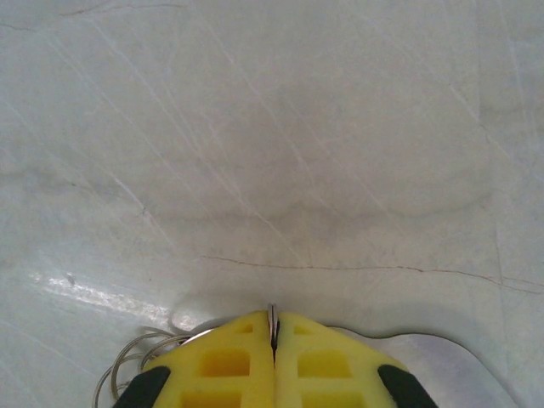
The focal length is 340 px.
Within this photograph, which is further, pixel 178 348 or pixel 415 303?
pixel 415 303

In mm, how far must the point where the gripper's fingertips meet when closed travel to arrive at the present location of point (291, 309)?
9

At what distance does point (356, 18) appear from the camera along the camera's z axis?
80mm

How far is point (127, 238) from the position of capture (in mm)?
96

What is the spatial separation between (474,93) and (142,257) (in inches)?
3.91

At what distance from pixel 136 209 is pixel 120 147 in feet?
0.058

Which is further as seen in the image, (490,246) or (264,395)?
(490,246)

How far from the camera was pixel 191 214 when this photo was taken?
0.094 m

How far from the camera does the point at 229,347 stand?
7.2 cm

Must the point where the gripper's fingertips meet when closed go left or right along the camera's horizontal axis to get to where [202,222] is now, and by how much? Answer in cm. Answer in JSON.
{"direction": "left", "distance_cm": 2.0}

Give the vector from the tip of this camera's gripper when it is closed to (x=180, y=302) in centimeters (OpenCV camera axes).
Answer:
(-2.8, -0.6, 0.7)

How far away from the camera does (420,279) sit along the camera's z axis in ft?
0.310

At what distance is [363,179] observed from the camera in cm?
8.9

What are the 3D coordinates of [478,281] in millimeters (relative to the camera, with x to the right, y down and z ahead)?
(60, 22, 94)

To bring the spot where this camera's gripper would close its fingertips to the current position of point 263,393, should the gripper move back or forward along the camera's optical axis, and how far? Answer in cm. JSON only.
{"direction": "back", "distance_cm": 3.6}

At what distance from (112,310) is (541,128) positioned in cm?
12.9

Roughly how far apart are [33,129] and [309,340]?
9.1 cm

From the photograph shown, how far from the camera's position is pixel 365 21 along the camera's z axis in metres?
0.080

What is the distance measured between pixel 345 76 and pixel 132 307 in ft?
0.294

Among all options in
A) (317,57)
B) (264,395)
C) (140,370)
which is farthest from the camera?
(140,370)

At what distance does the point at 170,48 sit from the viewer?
8.4cm

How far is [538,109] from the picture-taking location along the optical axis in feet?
0.271

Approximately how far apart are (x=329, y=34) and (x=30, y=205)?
0.310 ft

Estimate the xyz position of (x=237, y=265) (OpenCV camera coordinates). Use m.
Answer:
(-0.009, 0.017, 0.096)

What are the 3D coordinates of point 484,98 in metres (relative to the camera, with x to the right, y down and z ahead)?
(0.054, -0.027, 0.083)

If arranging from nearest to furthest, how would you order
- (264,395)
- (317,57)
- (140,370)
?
(264,395) → (317,57) → (140,370)
